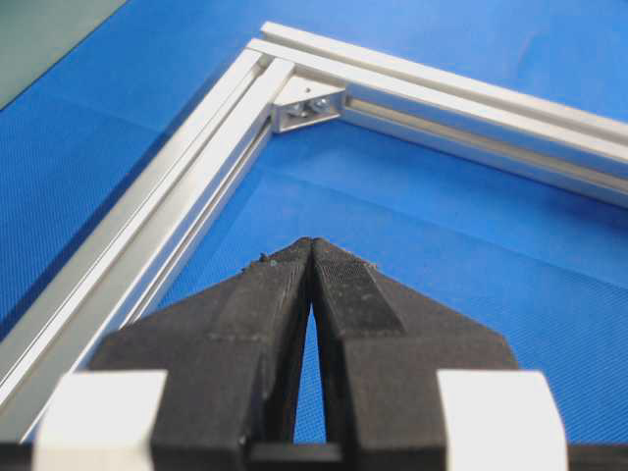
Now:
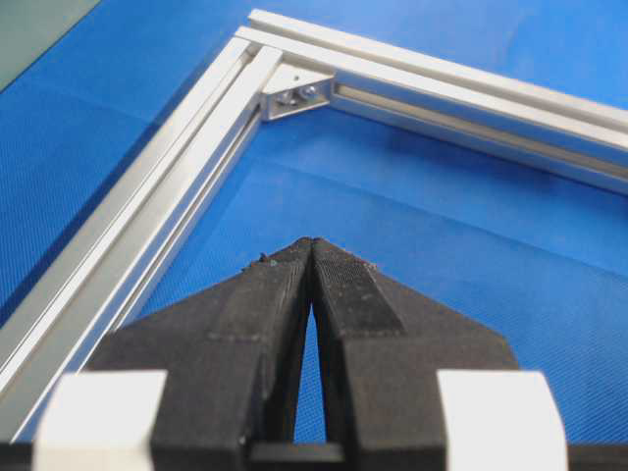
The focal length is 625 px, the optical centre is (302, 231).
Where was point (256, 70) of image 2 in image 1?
[267, 82]
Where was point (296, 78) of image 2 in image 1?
[307, 90]
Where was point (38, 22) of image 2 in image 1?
[52, 32]
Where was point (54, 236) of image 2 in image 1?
[62, 244]
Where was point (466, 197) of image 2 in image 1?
[478, 212]
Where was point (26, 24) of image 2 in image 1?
[40, 33]
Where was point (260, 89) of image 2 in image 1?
[271, 101]
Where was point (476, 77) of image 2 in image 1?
[489, 91]
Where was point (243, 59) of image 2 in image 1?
[255, 71]
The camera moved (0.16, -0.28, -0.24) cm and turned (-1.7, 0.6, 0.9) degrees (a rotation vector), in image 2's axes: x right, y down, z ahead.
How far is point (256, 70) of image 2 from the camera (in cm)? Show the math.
Same point in image 1: (267, 82)
Lens distortion: small
With the camera's turn undone = (267, 82) rotated by (1.7, -0.6, -0.9) degrees = (258, 63)
Disparity in y = 63 - 70 = -7 px, too small to triangulate
Estimated depth ≈ 29.2 cm
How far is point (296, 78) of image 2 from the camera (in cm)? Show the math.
Same point in image 1: (307, 90)
Lens distortion: small
With the camera's turn undone = (307, 90) rotated by (1.7, -0.6, -0.9) degrees = (298, 70)
Disparity in y = 70 - 78 = -8 px, too small to triangulate
Estimated depth ≈ 29.5 cm
